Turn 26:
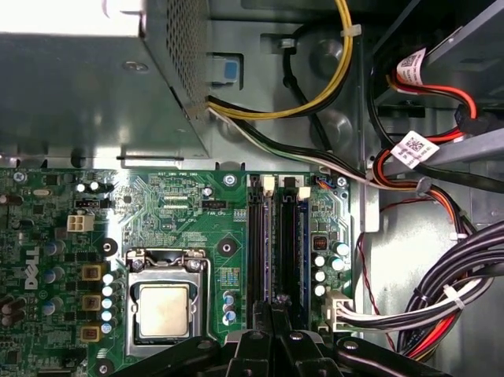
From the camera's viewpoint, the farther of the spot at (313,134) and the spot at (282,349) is the spot at (313,134).
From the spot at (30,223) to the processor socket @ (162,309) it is 10 cm.
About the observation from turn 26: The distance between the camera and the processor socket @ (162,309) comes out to 19 cm.
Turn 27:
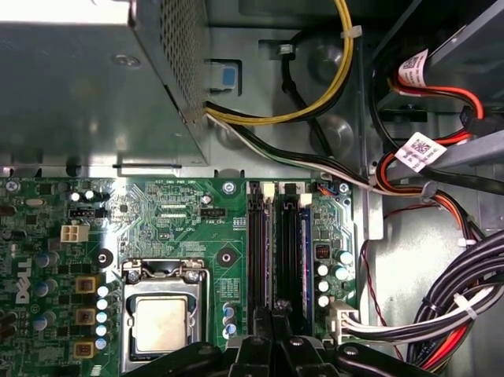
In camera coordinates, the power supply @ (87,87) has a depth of 8 cm.
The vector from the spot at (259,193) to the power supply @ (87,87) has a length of 12 cm.
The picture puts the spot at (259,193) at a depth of 19 cm.
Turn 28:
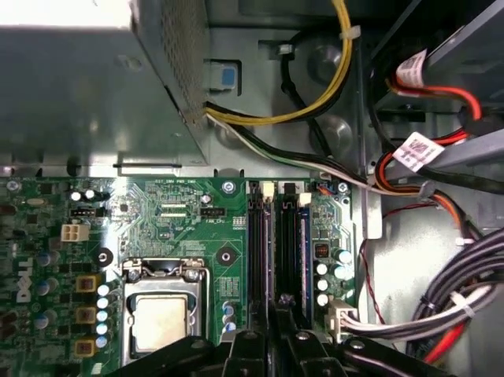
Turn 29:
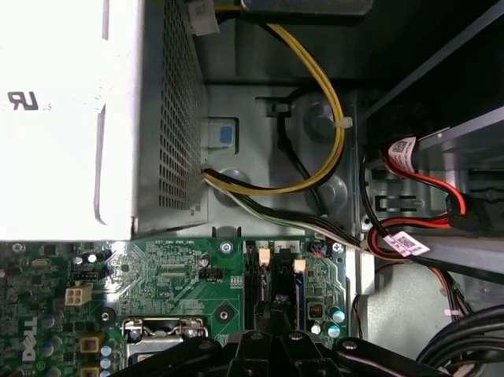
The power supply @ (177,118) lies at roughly 11 cm from the camera.
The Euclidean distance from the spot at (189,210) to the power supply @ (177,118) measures 4 cm.
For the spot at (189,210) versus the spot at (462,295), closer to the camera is the spot at (189,210).
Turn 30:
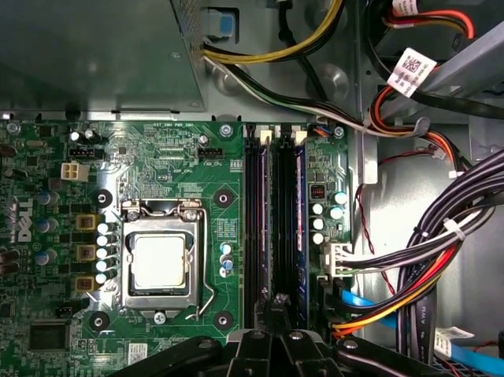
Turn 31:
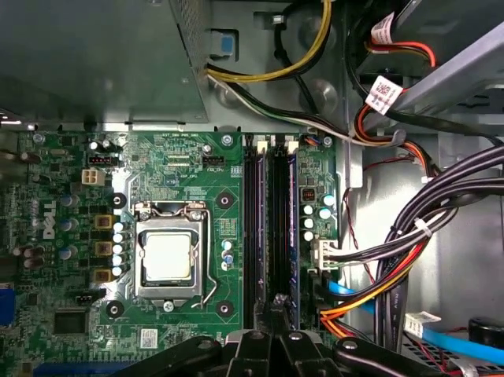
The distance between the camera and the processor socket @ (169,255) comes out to 21 cm.
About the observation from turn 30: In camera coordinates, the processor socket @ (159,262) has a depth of 19 cm.
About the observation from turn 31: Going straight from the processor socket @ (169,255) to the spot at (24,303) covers 10 cm.
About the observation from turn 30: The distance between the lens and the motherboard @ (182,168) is 20 cm.
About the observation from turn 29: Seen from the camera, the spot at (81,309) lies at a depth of 20 cm.
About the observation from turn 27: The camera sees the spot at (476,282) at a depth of 14 cm.
